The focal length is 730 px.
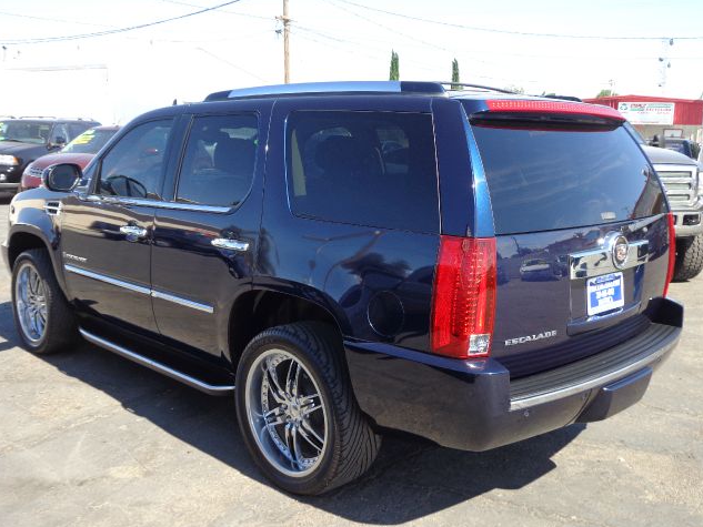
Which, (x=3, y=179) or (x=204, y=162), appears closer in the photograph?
(x=204, y=162)

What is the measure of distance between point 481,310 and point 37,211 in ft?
12.2

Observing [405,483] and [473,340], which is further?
[405,483]

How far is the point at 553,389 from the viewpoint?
9.72 feet

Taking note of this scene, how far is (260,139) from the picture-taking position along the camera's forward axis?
12.1ft

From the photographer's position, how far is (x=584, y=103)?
358cm

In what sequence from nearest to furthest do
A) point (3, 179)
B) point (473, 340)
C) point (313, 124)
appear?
point (473, 340)
point (313, 124)
point (3, 179)

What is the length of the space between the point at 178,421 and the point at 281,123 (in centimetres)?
190

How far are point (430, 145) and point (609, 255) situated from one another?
0.97 meters

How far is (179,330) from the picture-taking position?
160 inches

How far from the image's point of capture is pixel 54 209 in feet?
16.6

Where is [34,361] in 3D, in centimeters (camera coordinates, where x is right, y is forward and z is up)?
(-234, 540, -72)

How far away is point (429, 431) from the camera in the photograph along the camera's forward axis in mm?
2943

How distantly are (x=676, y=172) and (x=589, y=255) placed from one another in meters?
5.66

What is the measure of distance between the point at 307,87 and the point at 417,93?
0.78 meters

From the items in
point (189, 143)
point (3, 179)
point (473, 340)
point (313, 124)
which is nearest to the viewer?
point (473, 340)

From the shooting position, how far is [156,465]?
377 cm

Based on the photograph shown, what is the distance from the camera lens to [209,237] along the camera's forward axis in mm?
3742

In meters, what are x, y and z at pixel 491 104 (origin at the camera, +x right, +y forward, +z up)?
(0.57, 2.99, 0.65)

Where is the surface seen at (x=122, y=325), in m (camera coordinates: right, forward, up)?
(-1.44, 4.60, -0.39)

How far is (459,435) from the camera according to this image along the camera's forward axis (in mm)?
2863

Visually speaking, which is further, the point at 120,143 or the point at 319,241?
the point at 120,143

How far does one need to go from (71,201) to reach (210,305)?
1.71m
